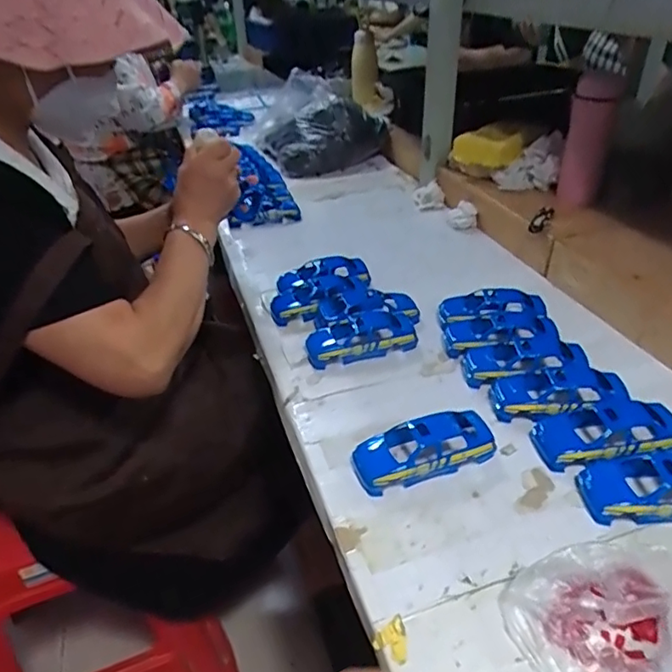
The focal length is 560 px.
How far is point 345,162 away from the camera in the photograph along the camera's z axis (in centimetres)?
135.5

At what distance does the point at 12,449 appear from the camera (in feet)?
2.156

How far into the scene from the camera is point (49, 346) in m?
0.553

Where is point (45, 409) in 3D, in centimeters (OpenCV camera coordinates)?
(-33.1, 8.3, 63.6)

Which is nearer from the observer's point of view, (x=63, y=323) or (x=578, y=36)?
(x=63, y=323)

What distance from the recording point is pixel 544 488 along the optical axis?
49.7cm

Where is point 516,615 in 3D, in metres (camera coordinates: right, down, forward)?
(0.129, 0.201, 0.401)

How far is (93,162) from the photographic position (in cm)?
159.8

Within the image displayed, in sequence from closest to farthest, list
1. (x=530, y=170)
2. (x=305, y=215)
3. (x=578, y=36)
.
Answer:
(x=530, y=170) → (x=305, y=215) → (x=578, y=36)

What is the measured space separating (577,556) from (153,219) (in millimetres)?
770

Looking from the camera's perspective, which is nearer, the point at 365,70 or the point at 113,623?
the point at 113,623

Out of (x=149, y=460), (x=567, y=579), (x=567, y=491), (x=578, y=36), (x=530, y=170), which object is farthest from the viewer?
(x=578, y=36)

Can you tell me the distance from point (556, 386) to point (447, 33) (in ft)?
2.573

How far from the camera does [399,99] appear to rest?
141.4 cm

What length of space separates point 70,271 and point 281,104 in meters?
1.213

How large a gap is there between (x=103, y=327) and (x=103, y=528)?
361mm

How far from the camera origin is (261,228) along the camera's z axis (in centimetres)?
106.7

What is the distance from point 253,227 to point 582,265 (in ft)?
1.956

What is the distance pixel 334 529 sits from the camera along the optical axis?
1.546 feet

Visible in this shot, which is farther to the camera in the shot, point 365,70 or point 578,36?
point 578,36

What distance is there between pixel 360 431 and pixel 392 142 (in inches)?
40.64

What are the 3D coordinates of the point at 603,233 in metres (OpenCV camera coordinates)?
(0.385, -0.148, 0.805)

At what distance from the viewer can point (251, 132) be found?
171.0cm
